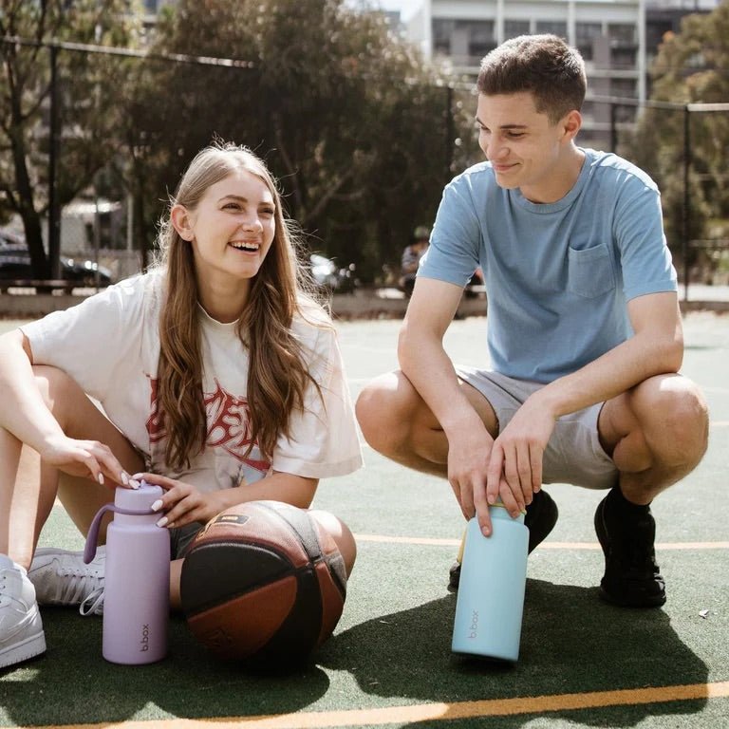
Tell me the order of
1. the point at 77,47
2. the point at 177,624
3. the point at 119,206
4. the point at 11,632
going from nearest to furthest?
the point at 11,632 → the point at 177,624 → the point at 77,47 → the point at 119,206

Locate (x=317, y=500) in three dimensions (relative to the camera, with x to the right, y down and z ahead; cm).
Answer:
(-19, 55, 439)

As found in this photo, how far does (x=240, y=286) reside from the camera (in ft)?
10.3

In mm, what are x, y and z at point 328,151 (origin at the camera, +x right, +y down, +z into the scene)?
(-563, -3371, 17109)

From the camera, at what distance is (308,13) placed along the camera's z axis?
17.8 m

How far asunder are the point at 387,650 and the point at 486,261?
1194mm

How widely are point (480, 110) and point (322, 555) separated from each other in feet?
4.21

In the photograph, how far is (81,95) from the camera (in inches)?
583

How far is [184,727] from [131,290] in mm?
1337

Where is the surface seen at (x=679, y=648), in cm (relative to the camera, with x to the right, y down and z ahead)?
(79, 71, 271)

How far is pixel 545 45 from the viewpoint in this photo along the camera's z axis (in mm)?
2975

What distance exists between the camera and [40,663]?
2.55 metres

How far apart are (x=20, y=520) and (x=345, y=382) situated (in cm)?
96

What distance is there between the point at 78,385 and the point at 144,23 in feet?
78.0

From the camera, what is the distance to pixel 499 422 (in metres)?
3.17

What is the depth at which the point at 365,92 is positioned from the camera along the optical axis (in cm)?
1686

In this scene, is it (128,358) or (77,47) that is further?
(77,47)

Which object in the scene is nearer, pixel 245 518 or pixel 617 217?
pixel 245 518

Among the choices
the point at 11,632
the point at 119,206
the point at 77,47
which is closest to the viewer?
the point at 11,632

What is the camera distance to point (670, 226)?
88.8 feet

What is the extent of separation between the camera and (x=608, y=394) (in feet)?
9.16

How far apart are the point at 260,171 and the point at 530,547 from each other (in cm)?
138

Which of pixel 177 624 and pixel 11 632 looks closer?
pixel 11 632
